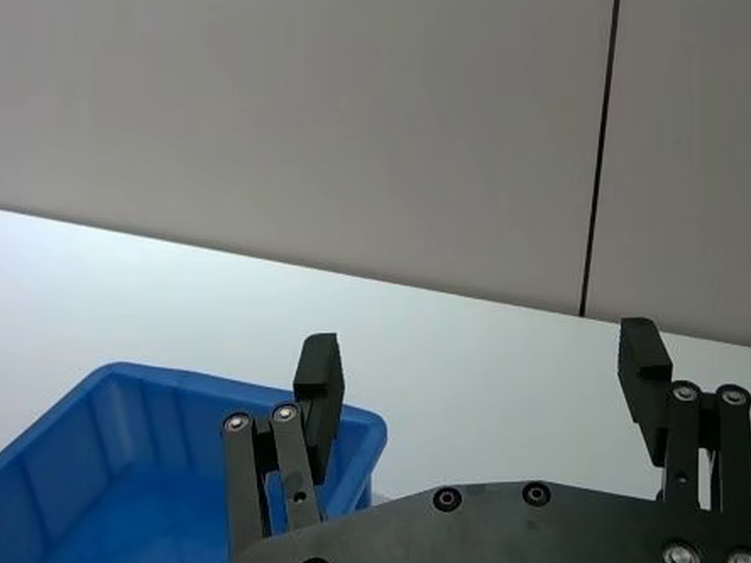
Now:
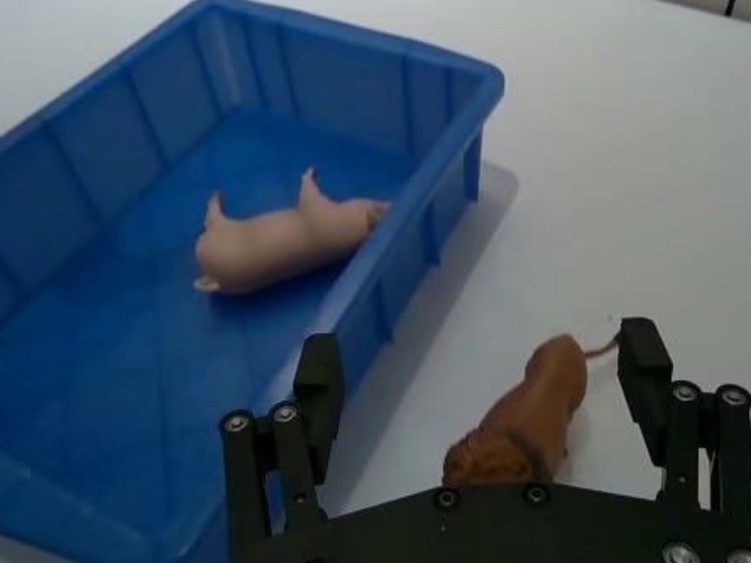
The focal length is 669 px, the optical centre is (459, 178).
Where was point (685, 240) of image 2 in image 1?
hidden
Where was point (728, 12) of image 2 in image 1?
[582, 312]
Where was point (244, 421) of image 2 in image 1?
on the gripper
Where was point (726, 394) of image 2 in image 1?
on the gripper
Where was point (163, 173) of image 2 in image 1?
[45, 556]
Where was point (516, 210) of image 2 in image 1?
hidden
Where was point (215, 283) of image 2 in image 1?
out of view
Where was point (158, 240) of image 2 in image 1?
out of view
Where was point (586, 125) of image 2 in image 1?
[468, 443]
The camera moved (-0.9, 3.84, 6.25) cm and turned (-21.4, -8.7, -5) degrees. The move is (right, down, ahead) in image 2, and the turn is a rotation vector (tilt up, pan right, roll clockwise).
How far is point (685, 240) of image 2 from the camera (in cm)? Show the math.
Same point in image 1: hidden, so can't triangulate
Depth ≈ 34.1 cm
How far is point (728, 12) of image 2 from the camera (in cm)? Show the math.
Same point in image 1: (582, 312)
Lens distortion: small
With the camera's turn undone = (582, 312) rotated by (21.4, 8.7, 5) degrees = (689, 75)
Shift in y = 75 − 12 = 63 px
Pixels from centre = 75 − 178 = -103 px
Depth = (focal length × move down − pixels from centre × move ahead) / shift = (669 × 3.84 − (-103) × 6.25) / 63 = (2568.96 − (-643.75)) / 63 = 3212.71 / 63 = 51.0 cm
